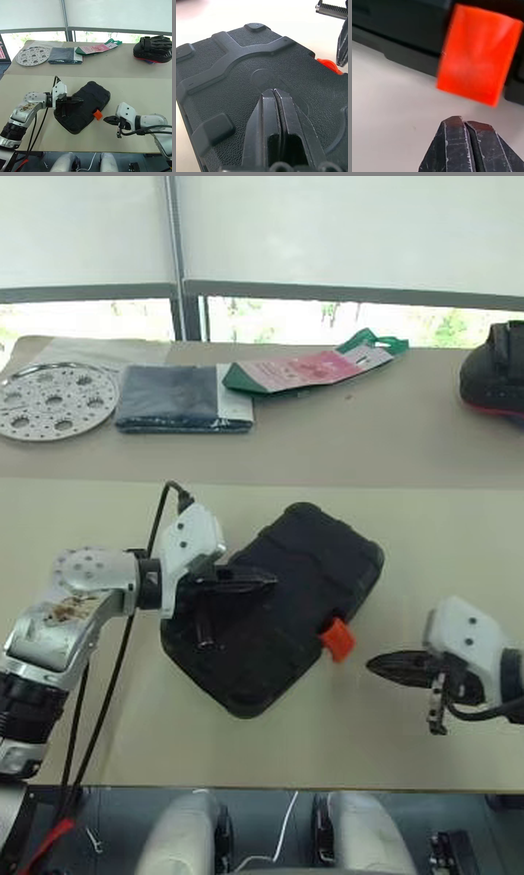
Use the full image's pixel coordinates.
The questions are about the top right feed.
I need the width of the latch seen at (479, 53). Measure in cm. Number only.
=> 2.9
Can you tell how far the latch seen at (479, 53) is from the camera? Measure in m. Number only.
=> 0.109
